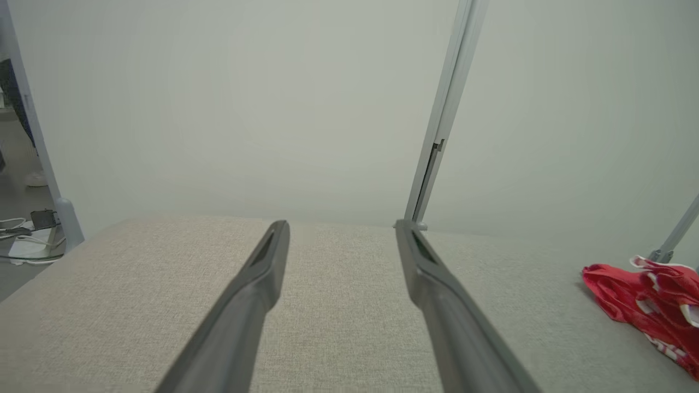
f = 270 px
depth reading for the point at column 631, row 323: 34 centimeters
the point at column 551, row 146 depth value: 76 centimeters
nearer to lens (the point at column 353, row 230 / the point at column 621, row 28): the point at column 353, row 230
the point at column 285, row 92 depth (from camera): 64 centimeters
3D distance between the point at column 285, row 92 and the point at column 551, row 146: 76 centimeters
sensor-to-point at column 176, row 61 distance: 58 centimeters
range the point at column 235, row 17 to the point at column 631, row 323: 87 centimeters
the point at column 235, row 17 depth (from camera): 56 centimeters
